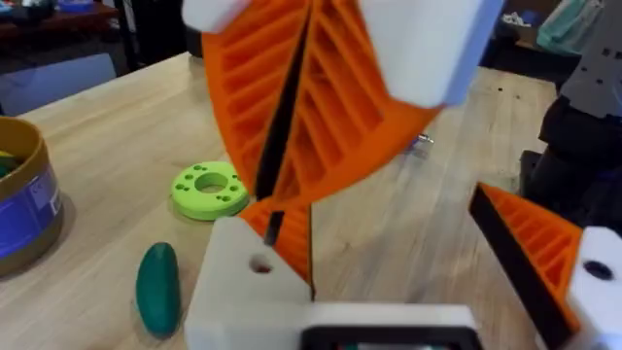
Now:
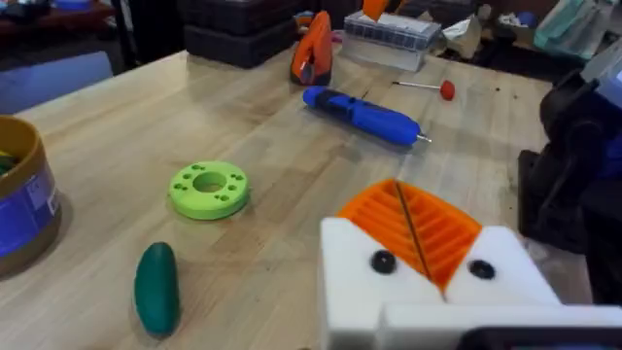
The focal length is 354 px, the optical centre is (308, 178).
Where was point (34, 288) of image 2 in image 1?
[37, 288]
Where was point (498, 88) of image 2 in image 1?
[500, 89]
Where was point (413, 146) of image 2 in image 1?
[414, 147]
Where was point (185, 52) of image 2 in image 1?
[187, 54]
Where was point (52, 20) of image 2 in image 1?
[56, 23]
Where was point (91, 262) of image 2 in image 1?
[93, 263]
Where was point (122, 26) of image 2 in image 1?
[126, 28]
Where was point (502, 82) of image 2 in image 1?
[505, 82]
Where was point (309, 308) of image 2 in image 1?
hidden
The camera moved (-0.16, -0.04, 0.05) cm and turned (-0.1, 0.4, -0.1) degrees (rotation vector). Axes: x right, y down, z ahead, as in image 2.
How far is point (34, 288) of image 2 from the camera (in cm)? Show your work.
Same point in image 1: (37, 288)
Lens distortion: small
Corrected for the turn = (37, 288) rotated by (0.1, -0.4, 0.1) degrees = (33, 287)
Parallax in x = 33 - 34 = -1 px, too small to triangulate
Depth by eye: about 30.9 cm
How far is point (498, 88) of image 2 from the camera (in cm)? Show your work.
Same point in image 1: (500, 89)
Lens distortion: small
Corrected for the turn = (500, 89) rotated by (0.1, -0.4, 0.1) degrees = (497, 89)
Parallax in x = 497 - 498 = -1 px, too small to triangulate
Depth by eye: about 76.8 cm
